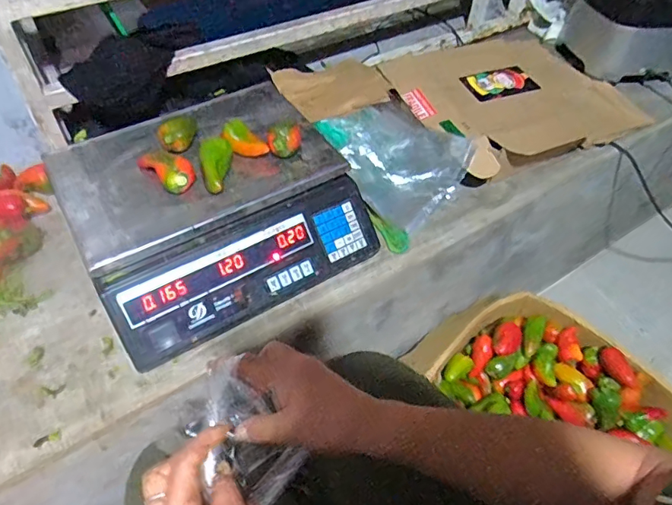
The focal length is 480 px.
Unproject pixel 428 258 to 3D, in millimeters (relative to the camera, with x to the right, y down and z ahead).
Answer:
(136, 8, 714)

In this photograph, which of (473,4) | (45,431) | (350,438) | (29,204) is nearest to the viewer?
(350,438)

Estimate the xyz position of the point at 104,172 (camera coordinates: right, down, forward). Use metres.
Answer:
(-0.288, -0.100, 0.604)

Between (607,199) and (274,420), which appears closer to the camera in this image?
(274,420)

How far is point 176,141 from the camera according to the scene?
61.7cm

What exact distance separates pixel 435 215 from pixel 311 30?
0.386 metres

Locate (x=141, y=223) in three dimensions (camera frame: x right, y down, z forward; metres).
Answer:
(-0.224, -0.034, 0.557)

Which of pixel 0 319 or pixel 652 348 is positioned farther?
pixel 652 348

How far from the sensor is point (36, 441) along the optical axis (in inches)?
19.82

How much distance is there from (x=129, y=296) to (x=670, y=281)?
1.298m

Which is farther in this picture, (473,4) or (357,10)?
(473,4)

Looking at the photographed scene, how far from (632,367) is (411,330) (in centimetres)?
34.4

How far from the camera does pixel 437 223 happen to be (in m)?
0.716

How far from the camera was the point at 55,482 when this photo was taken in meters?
0.526

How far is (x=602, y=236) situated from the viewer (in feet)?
4.104

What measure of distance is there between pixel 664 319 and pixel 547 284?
0.923 ft

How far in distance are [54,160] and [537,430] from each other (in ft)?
2.073

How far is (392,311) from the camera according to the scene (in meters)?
0.756

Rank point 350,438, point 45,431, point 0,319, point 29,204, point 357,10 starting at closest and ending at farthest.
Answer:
1. point 350,438
2. point 45,431
3. point 0,319
4. point 29,204
5. point 357,10

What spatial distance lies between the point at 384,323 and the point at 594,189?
59.2 centimetres

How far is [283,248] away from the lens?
60.8 cm

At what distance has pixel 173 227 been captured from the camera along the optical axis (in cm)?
56.0

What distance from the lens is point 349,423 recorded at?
37.1 cm
